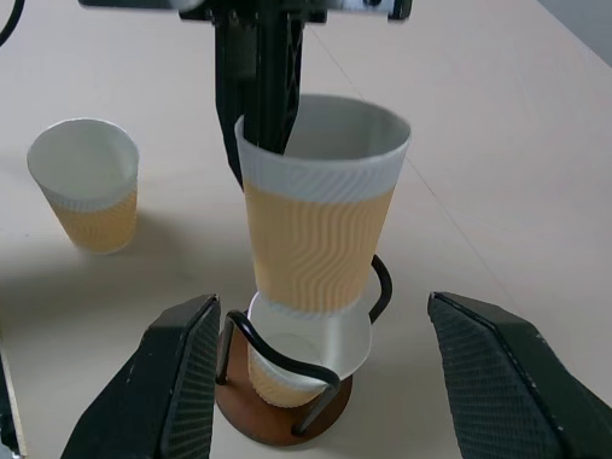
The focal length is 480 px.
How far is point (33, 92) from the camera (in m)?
0.475
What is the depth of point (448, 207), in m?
0.457
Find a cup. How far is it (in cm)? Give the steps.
Pixel: (83, 160)
Edge pixels: (60, 122), (131, 239)
Size in the image = √((131 − 60)² + (239 − 122)²) = 137 px
True size ≈ 10.2 cm
Distance from the camera = focal length × true size ÷ size in the image = 480 × 10.2 ÷ 137 = 35.7 cm
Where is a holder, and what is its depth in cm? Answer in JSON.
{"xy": [307, 422], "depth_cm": 29.8}
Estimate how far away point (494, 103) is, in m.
0.550
